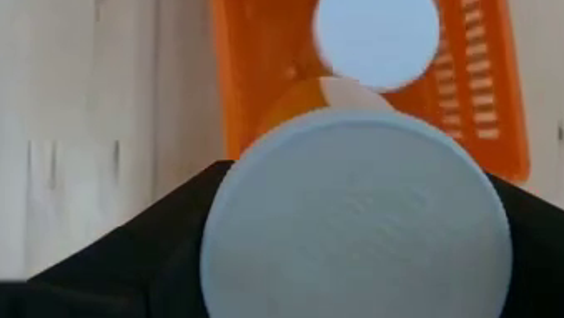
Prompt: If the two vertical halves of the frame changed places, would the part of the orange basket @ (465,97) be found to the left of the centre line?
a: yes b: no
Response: a

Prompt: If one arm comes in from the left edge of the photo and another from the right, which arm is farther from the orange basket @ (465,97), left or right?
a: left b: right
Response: a

